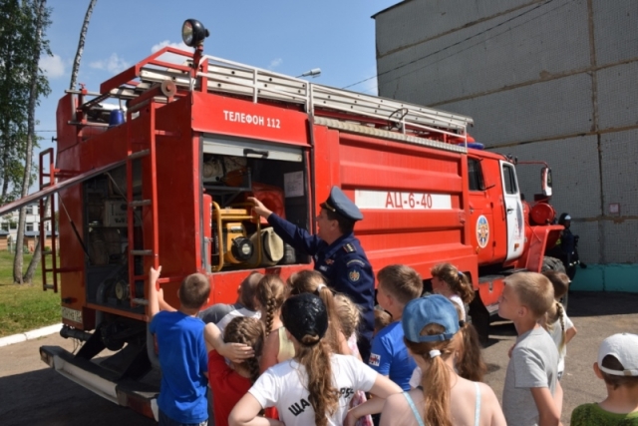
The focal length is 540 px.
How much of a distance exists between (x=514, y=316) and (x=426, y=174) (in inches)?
138

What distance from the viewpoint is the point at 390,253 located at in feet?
17.7

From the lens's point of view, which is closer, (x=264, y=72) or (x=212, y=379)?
(x=212, y=379)

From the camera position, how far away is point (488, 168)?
7523 millimetres

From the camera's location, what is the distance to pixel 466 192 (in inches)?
262

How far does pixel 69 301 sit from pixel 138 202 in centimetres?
197

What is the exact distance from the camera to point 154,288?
356 cm

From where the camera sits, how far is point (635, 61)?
37.6 feet

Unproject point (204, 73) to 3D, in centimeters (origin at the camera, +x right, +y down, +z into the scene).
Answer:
(-88, -108, 416)

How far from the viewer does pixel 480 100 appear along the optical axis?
13984 millimetres

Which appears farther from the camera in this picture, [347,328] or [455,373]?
[347,328]

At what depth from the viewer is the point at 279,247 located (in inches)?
170

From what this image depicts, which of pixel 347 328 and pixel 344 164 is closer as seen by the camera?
pixel 347 328

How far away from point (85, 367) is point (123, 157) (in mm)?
1729

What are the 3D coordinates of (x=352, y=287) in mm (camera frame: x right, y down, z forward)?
(207, 464, 3344)

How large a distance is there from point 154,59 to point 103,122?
1.43 m

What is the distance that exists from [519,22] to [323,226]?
11811 mm

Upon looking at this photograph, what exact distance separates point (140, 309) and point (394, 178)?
2766mm

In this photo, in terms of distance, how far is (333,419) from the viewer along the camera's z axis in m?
2.20

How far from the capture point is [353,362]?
2213 mm

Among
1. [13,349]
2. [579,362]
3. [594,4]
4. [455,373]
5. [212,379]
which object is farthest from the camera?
[594,4]

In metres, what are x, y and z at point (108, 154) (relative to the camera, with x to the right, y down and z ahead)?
(-1.75, -0.49, 4.46)

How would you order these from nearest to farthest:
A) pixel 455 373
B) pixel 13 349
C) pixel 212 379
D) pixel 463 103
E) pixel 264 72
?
pixel 455 373, pixel 212 379, pixel 264 72, pixel 13 349, pixel 463 103
